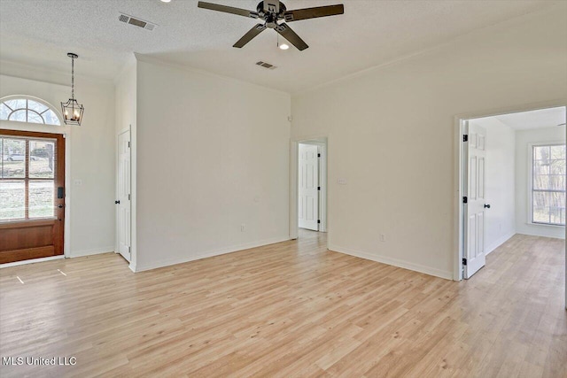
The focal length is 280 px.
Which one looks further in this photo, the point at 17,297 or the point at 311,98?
the point at 311,98

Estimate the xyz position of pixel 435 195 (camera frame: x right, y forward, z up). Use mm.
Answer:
(2156, 3906, -88)

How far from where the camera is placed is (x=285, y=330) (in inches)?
100

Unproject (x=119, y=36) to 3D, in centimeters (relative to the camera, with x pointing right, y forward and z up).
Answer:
(-211, 354, 196)

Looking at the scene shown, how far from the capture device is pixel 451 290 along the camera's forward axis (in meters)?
3.41

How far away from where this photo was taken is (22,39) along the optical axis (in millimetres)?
3619

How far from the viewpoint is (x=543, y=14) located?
9.75ft

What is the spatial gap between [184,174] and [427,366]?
4.05 m

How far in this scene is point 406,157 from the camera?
4.20 m

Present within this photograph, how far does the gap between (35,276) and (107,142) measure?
8.18 feet

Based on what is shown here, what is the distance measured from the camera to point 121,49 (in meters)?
3.90

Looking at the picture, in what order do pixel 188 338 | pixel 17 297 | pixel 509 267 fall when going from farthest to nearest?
pixel 509 267 > pixel 17 297 > pixel 188 338

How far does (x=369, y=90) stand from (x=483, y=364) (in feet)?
12.8

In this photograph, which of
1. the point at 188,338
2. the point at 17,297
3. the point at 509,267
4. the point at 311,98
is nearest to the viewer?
the point at 188,338

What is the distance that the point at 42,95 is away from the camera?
463 cm

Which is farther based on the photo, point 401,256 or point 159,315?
point 401,256

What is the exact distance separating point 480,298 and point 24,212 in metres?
6.74

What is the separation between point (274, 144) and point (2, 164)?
4526 mm

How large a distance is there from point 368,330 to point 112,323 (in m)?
2.44

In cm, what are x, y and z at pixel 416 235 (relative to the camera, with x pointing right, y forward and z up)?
(199, 411, -70)

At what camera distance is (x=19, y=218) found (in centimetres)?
449

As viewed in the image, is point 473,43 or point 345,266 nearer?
point 473,43

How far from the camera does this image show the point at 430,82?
3908 mm
